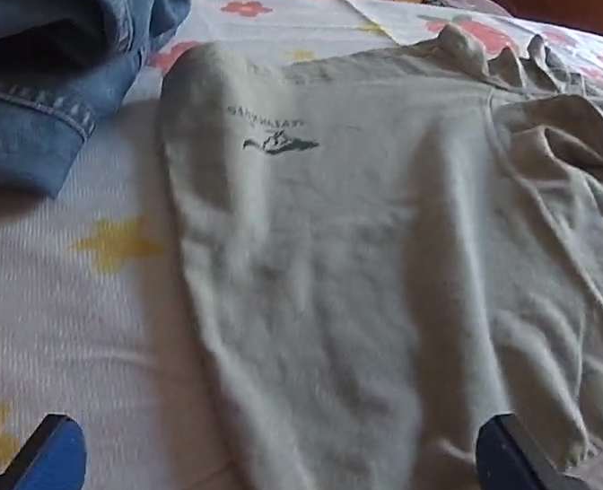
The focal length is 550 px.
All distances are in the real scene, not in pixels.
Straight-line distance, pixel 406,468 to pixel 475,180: 14.3 cm.
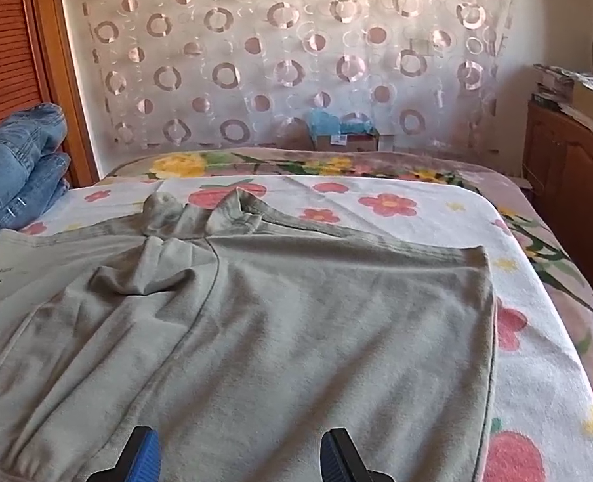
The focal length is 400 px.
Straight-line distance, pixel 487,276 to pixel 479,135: 198.0 cm.
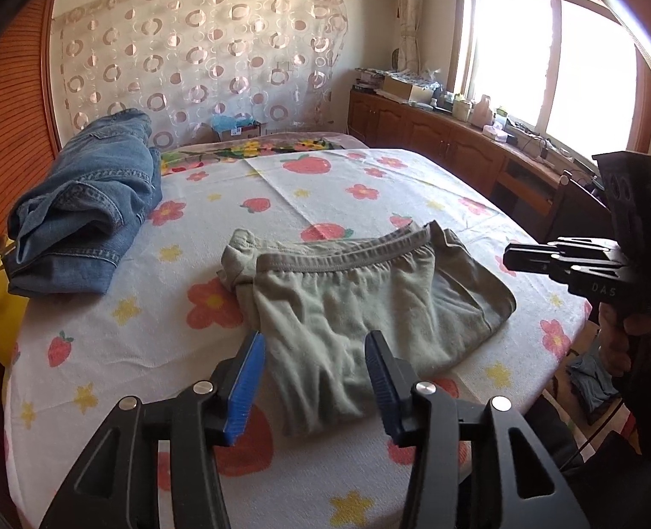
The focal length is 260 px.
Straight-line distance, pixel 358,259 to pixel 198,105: 201.8 cm.
